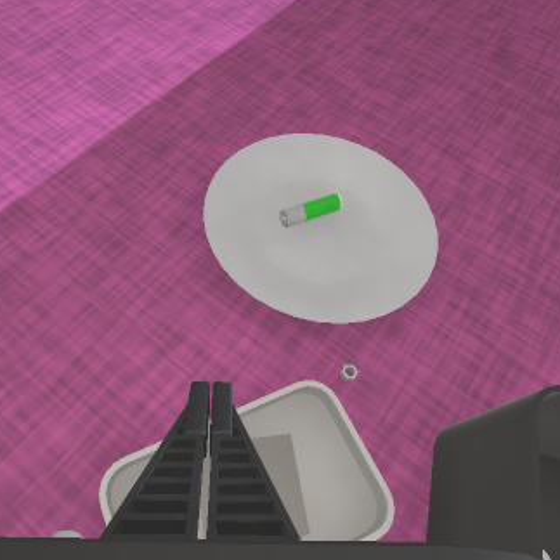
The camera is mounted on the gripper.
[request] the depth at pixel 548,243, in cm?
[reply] 39.9
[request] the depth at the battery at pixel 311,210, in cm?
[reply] 35.0
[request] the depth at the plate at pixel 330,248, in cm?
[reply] 35.0
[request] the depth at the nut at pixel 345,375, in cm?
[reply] 29.6
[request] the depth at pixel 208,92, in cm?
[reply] 42.7
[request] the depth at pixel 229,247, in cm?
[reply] 32.2
